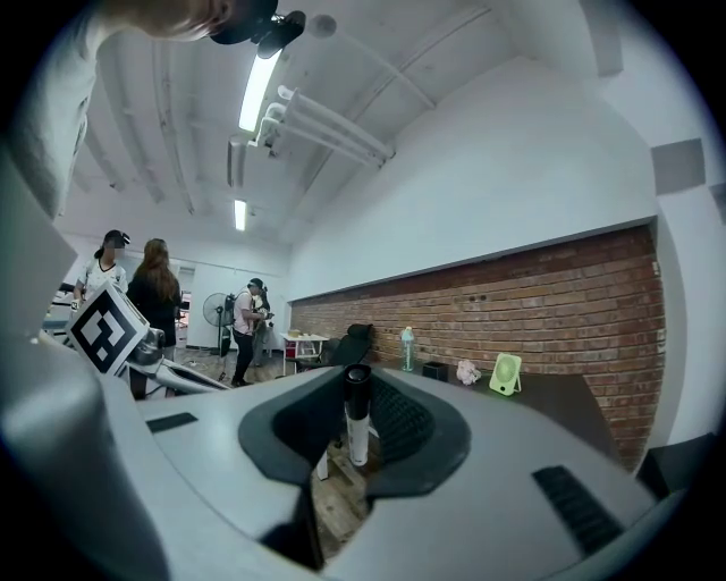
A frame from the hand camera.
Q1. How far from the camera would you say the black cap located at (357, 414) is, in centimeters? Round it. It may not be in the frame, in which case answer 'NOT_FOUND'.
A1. 10 cm.

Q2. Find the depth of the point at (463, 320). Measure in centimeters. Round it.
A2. 105 cm.

